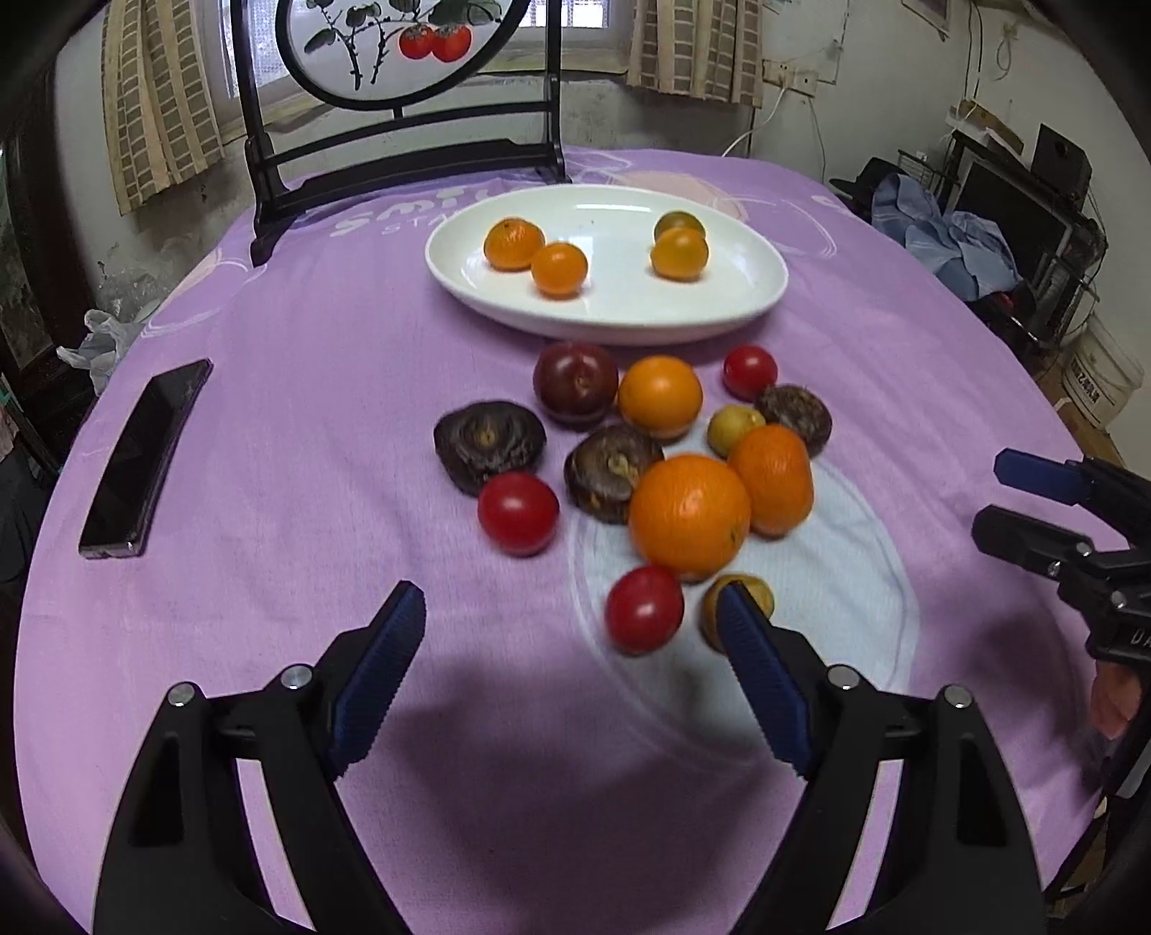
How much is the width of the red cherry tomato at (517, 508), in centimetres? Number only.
3.2
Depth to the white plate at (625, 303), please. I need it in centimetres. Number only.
26.7
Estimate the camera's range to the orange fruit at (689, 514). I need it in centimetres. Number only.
14.1
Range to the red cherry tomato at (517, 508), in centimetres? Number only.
15.7
